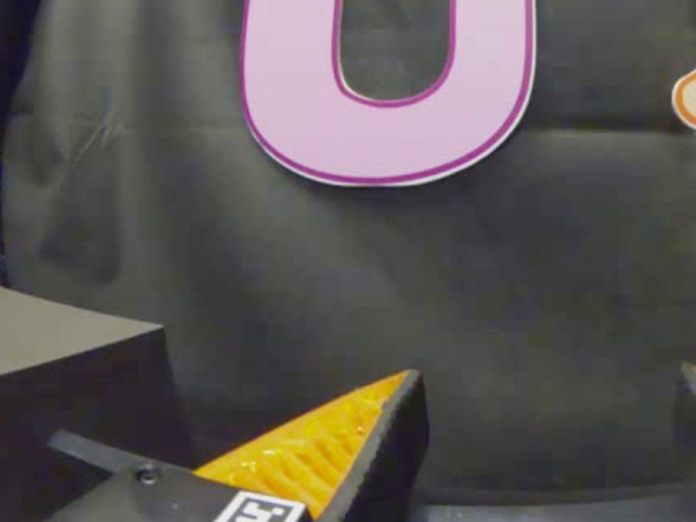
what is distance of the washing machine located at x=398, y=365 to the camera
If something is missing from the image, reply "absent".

absent

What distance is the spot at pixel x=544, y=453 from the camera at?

409 millimeters or so.

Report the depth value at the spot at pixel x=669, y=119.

334 millimeters or so.

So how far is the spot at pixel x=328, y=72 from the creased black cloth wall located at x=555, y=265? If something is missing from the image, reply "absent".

Around 259 millimeters.

